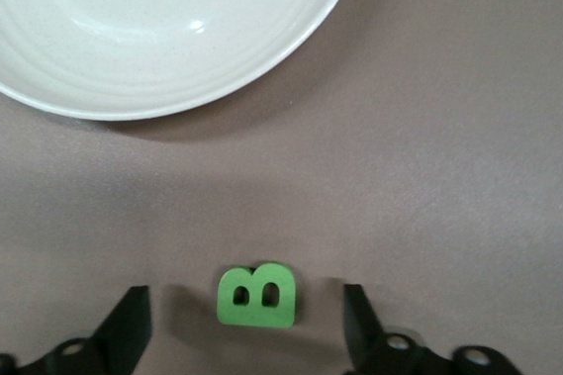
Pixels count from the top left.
If the left and right halves of the photo were swapped, would the part of the cream plate at (89, 18) end up in the right half?
yes
Which side edge of the image, left or right, would the cream plate at (89, 18) reach if pushed sideways along the longest route out?
right
